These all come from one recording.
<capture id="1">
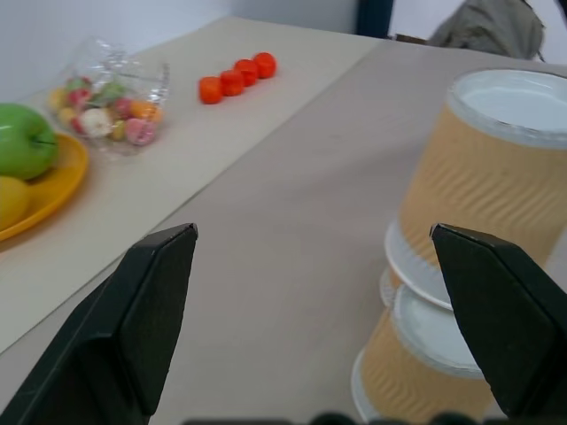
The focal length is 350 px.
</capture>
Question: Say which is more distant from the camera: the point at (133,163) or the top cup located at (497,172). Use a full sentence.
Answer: For the point at (133,163) versus the top cup located at (497,172), the deeper object is the point at (133,163).

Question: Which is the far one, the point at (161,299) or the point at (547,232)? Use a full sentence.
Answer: Between the point at (161,299) and the point at (547,232), the one lying at greater depth is the point at (547,232).

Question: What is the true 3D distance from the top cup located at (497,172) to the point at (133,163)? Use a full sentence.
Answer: Going straight from the top cup located at (497,172) to the point at (133,163) covers 37.5 cm.

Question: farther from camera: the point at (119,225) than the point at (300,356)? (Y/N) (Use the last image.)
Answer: Y

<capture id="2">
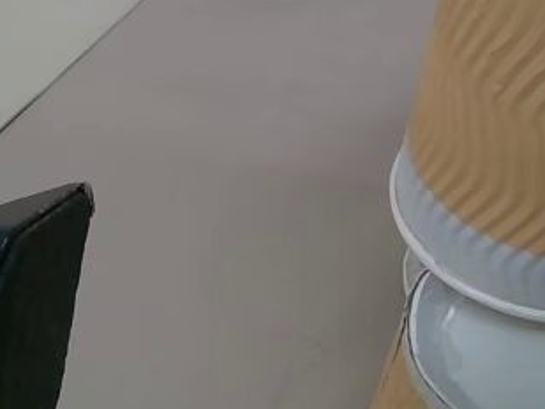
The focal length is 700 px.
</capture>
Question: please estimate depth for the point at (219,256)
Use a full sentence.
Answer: The point at (219,256) lies at roughly 26.8 cm from the camera.

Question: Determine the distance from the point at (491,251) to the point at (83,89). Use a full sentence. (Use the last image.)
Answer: The vector from the point at (491,251) to the point at (83,89) has a length of 25.9 cm.

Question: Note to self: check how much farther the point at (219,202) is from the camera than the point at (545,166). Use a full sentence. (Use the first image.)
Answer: With the point at (545,166) set to zero depth, the point at (219,202) sits at 23.2 cm.

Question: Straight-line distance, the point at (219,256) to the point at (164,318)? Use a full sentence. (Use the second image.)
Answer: A straight line from the point at (219,256) to the point at (164,318) would be 3.2 cm long.

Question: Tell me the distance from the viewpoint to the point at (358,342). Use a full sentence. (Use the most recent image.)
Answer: Measured from the camera, the point at (358,342) is 24.0 cm away.

